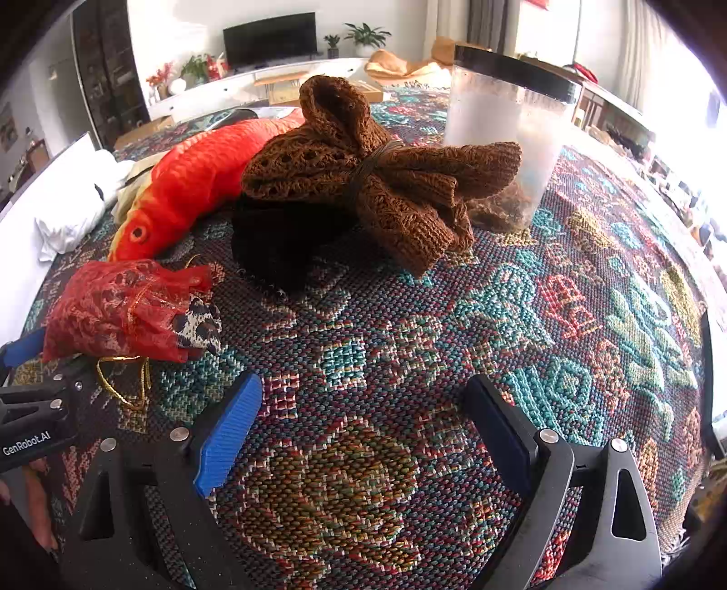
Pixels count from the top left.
How far does the camera sit from the spot at pixel [293, 430]? I need it in inches. Reply in plain English.
Answer: Depth: 4.2 inches.
How far does the camera sit from the spot at pixel [579, 300]? I need it in inches. Reply in plain English.
Answer: Depth: 5.6 inches.
How far does the camera sit from the spot at pixel [475, 76]? I need it in inches. Reply in plain English.
Answer: Depth: 4.4 inches.
